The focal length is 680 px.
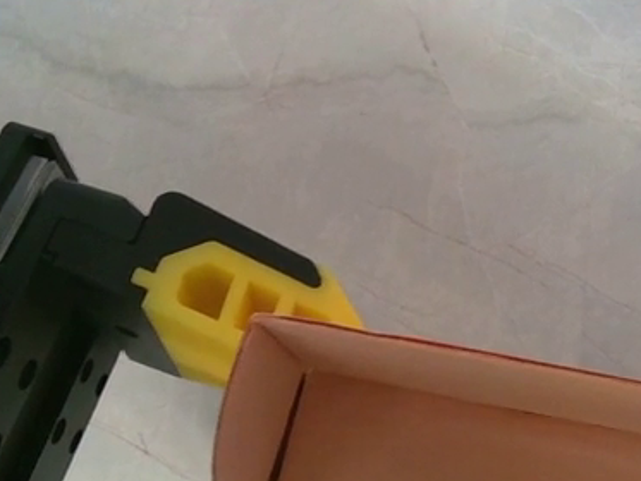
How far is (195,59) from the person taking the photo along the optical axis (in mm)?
301

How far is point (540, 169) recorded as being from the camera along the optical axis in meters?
0.249

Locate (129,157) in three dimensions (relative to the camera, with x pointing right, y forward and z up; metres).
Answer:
(-0.081, 0.290, 0.035)

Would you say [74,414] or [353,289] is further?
[353,289]

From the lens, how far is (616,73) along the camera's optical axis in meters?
0.256

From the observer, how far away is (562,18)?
27.0cm

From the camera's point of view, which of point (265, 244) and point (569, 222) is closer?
point (265, 244)

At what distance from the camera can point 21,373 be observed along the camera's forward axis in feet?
0.441

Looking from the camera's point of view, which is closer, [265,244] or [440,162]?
[265,244]

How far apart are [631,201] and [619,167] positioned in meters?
0.014

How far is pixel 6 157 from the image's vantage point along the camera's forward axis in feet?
0.457

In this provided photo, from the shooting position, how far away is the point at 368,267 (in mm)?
249

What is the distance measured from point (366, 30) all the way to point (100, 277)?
192 mm

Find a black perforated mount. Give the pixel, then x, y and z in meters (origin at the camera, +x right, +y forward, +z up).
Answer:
(40, 383), at (-0.061, 0.145, -0.031)

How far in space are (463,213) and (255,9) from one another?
0.134 meters

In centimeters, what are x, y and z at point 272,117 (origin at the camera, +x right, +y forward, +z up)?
(-2.0, 28.2, 5.0)

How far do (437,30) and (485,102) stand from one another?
0.131ft

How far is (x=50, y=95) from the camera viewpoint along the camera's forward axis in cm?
31.1
